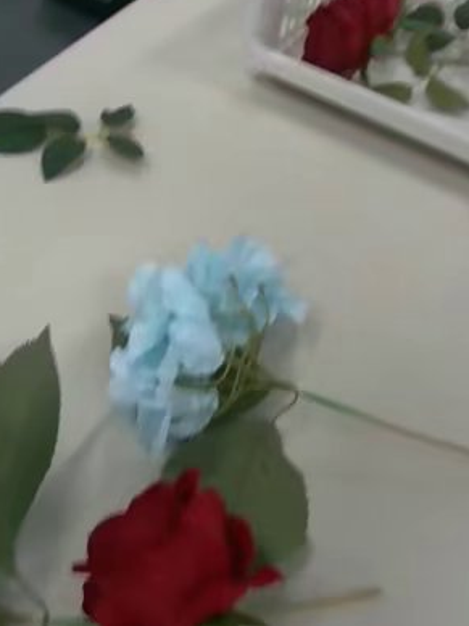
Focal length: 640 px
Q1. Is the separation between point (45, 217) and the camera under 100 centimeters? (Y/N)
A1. Y.

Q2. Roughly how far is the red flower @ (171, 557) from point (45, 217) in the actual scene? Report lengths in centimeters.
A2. approx 30.3 centimeters

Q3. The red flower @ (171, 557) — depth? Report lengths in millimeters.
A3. Its depth is about 266 millimeters.

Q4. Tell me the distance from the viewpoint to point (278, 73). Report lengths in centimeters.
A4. It's about 63.4 centimeters away.

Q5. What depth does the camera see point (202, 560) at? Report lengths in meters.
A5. 0.272 meters from the camera.

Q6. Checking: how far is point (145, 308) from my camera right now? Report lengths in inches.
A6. Depth: 13.3 inches.

